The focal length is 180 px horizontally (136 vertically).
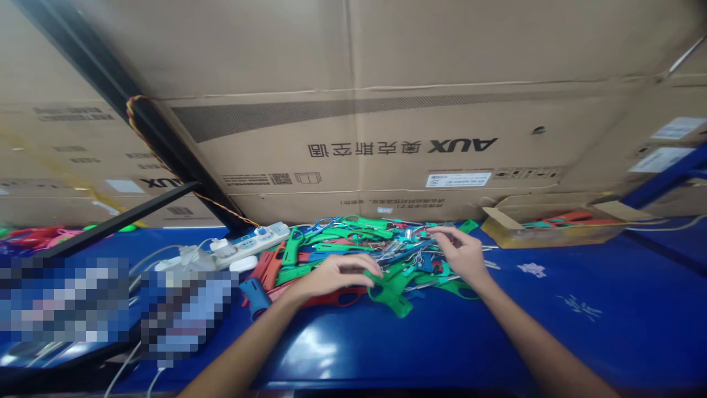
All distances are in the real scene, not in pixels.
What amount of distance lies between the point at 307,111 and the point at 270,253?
1.436 feet

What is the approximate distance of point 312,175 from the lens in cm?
42.6

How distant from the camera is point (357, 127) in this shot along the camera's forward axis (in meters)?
0.34

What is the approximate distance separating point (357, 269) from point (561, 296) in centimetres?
42.2

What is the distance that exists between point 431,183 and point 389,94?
26.4 cm

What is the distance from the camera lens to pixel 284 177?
0.43 meters

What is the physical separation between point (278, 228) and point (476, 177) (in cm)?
56.0

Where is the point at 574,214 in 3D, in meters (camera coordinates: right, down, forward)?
(0.619, 0.059, 0.513)

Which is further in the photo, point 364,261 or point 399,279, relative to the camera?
point 399,279

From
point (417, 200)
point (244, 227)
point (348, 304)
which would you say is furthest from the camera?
point (244, 227)

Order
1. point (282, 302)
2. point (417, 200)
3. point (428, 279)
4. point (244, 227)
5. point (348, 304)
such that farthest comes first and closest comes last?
point (244, 227)
point (417, 200)
point (428, 279)
point (348, 304)
point (282, 302)

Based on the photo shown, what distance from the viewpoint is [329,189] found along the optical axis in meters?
0.46

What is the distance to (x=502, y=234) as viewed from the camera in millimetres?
455

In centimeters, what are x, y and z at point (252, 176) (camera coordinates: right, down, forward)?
(-25.9, -7.1, 43.2)

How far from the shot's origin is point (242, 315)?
0.34 meters

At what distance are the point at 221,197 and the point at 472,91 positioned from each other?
2.073ft

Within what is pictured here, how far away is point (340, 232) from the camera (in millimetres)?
500

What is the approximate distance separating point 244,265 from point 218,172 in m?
0.30

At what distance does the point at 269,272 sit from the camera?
40.7 centimetres

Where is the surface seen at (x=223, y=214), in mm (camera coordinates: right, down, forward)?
(-388, 58, 505)

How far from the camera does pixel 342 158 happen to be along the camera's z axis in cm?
39.2

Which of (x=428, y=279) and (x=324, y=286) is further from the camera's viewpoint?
(x=428, y=279)

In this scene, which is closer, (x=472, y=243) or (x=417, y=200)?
(x=472, y=243)
